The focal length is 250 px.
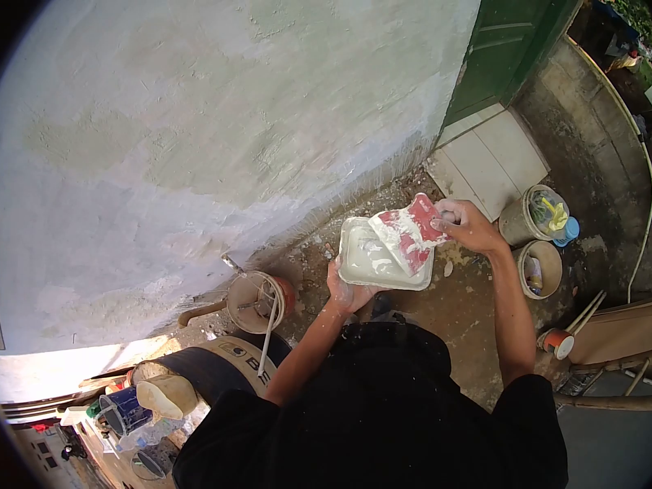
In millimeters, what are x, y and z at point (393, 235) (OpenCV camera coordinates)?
(112, -14, 407)

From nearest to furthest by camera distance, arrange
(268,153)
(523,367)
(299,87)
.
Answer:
1. (523,367)
2. (299,87)
3. (268,153)

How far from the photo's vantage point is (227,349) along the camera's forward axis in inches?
41.26

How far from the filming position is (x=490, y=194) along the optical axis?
1.36 meters

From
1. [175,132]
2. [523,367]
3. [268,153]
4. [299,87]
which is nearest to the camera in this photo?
[523,367]

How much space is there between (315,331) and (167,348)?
194.9 cm

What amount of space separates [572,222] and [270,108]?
185.6cm

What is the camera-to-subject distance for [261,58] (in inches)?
14.41

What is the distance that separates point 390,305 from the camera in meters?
1.39

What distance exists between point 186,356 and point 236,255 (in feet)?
1.76

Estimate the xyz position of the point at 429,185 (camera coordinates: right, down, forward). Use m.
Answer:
(0.654, -0.380, 1.464)

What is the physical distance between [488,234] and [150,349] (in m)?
2.25

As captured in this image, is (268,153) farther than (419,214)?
Yes

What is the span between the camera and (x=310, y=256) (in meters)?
1.57

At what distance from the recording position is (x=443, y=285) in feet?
4.55

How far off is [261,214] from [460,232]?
773mm

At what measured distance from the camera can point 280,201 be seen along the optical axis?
0.96 metres

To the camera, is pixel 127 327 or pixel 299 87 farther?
pixel 127 327

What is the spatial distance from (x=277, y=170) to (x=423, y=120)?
0.69 metres

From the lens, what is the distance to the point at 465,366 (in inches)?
49.37

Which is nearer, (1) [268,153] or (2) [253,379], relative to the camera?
(1) [268,153]

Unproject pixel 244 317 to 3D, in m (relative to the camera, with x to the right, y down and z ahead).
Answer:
(-0.456, 0.401, 1.299)

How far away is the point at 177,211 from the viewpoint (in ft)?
2.05
